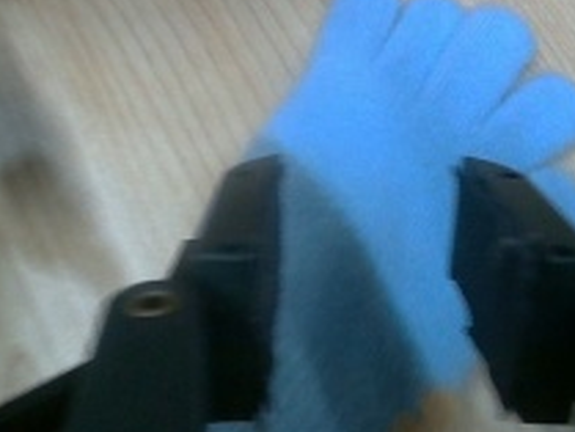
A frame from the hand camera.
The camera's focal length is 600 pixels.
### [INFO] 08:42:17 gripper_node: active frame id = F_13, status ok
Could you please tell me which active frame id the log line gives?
F_13

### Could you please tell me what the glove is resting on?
The glove is lying on a pale surface with a wood-like grain.

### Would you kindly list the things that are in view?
A blue glove, a pale wood-grain surface and the black jaws of a gripper are in view.

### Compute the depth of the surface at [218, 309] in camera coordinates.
75 mm

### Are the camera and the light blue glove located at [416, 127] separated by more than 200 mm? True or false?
false

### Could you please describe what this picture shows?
The slightly blurry picture shows a blue glove lying on a pale wood-grain surface, with a gripper's black jaws on either side of it.

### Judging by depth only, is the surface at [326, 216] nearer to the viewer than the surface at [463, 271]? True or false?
false

